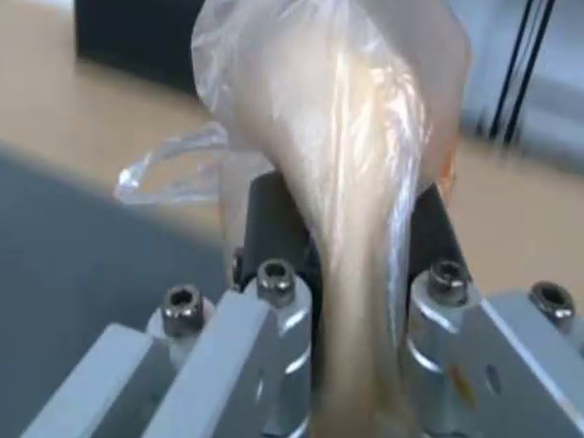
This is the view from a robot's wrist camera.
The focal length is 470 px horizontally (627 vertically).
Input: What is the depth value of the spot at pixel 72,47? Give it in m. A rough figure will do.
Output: 0.55 metres.
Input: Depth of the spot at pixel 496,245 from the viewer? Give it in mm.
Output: 437 millimetres.
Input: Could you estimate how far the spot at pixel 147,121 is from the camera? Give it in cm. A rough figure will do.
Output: 46 centimetres.
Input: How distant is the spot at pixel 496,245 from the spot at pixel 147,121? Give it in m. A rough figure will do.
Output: 0.35 metres.
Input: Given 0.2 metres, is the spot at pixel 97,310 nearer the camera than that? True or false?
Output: False.
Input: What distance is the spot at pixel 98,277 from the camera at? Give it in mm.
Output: 306 millimetres.
